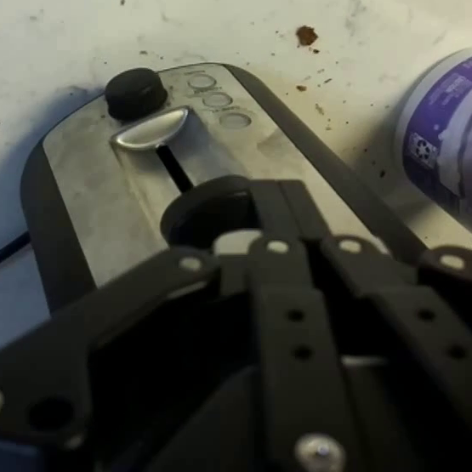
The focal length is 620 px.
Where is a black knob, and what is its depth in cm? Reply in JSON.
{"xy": [137, 94], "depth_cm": 28.1}
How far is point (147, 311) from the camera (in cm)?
10.9
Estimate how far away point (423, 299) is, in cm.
10.5
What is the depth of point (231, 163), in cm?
24.5
